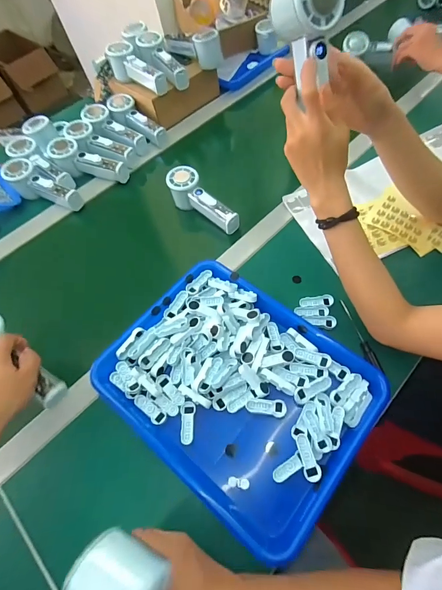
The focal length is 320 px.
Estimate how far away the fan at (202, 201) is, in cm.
58.9
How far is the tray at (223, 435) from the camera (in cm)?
43.6
